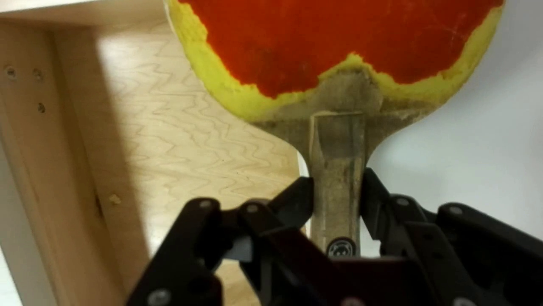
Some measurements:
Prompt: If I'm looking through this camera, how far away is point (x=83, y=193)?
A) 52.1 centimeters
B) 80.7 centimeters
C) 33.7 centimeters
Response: C)

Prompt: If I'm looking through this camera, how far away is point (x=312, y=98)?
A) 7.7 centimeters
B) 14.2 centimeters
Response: B)

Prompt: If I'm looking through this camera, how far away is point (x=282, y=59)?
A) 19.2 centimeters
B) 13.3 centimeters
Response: B)

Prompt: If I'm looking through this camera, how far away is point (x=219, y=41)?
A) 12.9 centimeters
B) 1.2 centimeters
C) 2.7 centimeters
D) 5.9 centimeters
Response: A)

